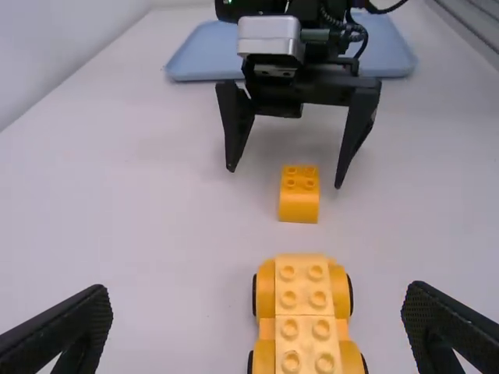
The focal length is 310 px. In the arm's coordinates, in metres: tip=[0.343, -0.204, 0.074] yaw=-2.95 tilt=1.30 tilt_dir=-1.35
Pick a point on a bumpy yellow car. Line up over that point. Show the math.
Bumpy yellow car: pixel (304, 312)
Going straight down, the gripper lands: below the image
Error right in the image ≈ 0.016 m
Error up in the image ≈ 0.030 m
Image right, in the arm's axes = (cos(yaw), sin(yaw)) = (cos(-2.95), sin(-2.95)) = (-0.982, -0.190)
Image up, in the arm's axes = (-sin(yaw), cos(yaw)) = (0.190, -0.982)
Move = error right * image right + error up * image up = 0.016 * (-0.982, -0.190) + 0.030 * (0.190, -0.982) = (-0.010, -0.033) m
Target = tip + move = (0.343, -0.204) + (-0.010, -0.033) = (0.333, -0.237) m
Distance to move = sqrt((-0.010)^2 + (-0.033)^2) = 0.034 m
Lined up before the move (within 0.02 m)? 0.034 >= 0.02, so no
